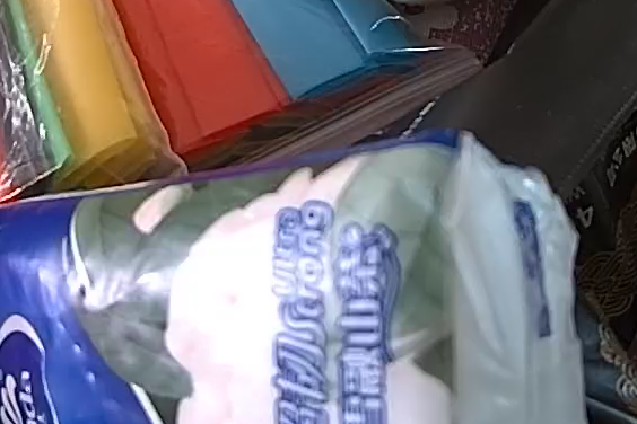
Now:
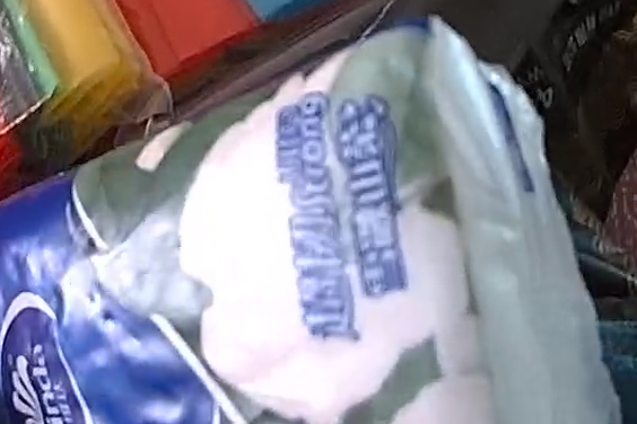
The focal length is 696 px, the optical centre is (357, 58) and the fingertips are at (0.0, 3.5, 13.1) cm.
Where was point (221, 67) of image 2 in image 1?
[246, 143]
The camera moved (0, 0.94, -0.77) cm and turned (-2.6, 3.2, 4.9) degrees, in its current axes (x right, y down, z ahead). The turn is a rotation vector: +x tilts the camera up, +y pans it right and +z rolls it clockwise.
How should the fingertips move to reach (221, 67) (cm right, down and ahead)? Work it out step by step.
Match in image 1: (246, 143)
Lens distortion: small
Corrected for the turn = (246, 143) rotated by (2.6, -3.2, -4.9) degrees = (213, 123)
Parallax in y = 123 - 67 = 56 px
Pixels from centre = 123 - 58 = 65 px
Depth = (focal length * move down - pixels from centre * move ahead) / parallax = (696 * 0.94 - 65 * (-0.77)) / 56 = (654.24 - (-50.05)) / 56 = 704.29 / 56 = 12.6 cm
Right of the camera = (x - centre x) * depth / focal length = (221 - 357) * 12.6 / 696 = -2.5 cm
Down from the camera = (y - centre y) * depth / focal length = (67 - 58) * 12.6 / 696 = 0.2 cm
Offset = (right, down, depth) - fingertips = (-2.5, 0.2, 12.6) - (0.0, 3.5, 13.1) = (-2.5, -3.3, -0.5) cm
Between the fingers? no
